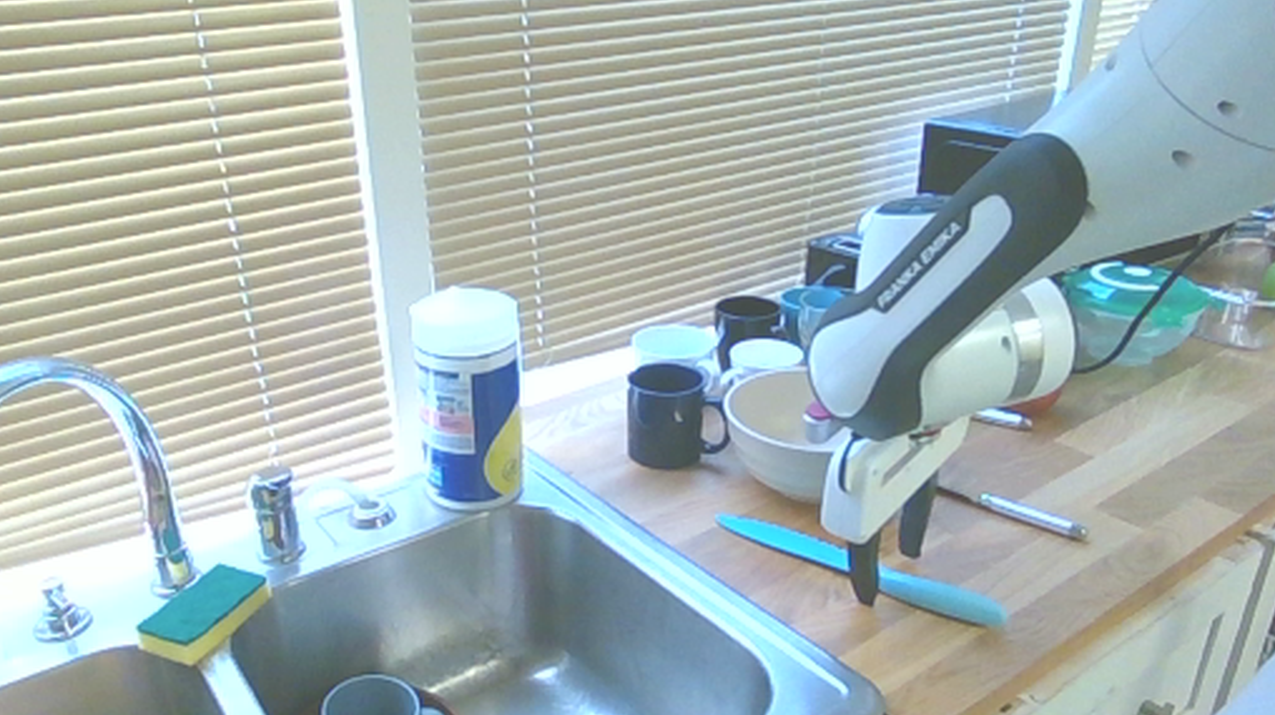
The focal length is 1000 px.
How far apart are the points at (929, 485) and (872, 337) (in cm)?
31.2
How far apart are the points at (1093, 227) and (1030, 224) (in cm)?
2.8
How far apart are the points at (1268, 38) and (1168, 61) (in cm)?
4.2
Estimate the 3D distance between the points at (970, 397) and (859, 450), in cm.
12.8
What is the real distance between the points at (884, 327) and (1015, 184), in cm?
12.7
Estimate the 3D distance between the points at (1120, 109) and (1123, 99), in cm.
0.5
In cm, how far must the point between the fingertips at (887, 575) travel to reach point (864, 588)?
5.4
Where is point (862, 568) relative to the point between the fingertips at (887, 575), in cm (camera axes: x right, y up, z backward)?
-4.2, 1.7, 5.3
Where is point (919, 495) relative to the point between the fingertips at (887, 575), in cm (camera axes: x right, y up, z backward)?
2.6, 7.3, 0.9
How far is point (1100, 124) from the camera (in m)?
0.490
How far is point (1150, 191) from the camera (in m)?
0.480
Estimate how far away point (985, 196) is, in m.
0.535
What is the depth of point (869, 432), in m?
0.659
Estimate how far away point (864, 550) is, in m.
0.824
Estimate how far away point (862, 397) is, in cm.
64.3
